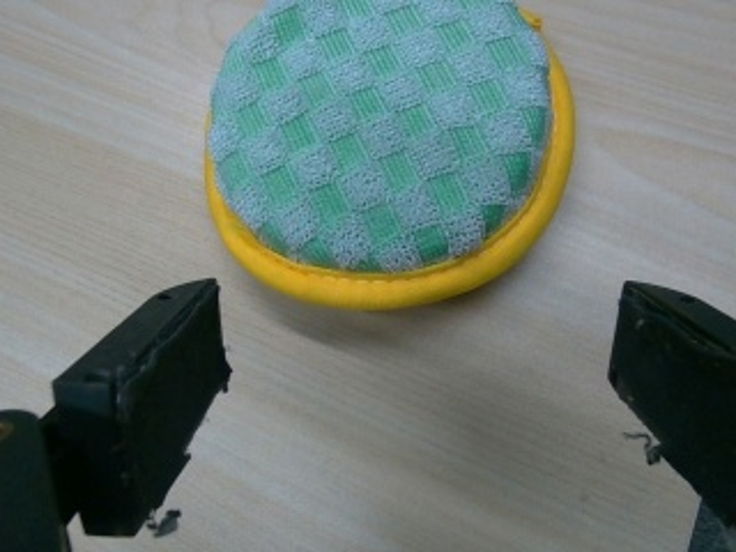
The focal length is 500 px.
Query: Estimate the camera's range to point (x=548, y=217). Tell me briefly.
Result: 14.2 centimetres.
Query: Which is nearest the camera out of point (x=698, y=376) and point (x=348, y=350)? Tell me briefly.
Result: Point (x=698, y=376).
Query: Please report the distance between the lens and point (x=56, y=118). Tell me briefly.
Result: Depth: 19.5 centimetres.
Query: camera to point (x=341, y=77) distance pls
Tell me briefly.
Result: Roughly 14.8 centimetres from the viewpoint.
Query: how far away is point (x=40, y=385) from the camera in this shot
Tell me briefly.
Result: The camera is 16.5 centimetres from point (x=40, y=385).
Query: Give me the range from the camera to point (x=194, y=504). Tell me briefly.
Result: It's roughly 14.9 centimetres from the lens.
